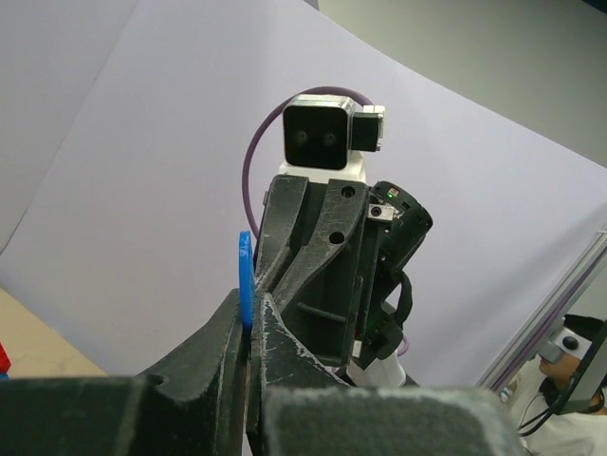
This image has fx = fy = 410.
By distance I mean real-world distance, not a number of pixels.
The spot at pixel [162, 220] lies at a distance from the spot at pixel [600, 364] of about 84.0 centimeters.
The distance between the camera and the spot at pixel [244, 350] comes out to 11.6 centimeters.
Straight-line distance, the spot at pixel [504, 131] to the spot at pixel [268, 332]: 80.2 centimeters.
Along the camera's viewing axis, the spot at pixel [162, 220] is 88.0 centimeters out.
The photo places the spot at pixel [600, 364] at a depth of 67.4 centimeters.
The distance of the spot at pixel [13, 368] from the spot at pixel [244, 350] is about 86.0 centimeters.
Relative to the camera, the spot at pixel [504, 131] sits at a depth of 78.1 centimeters.
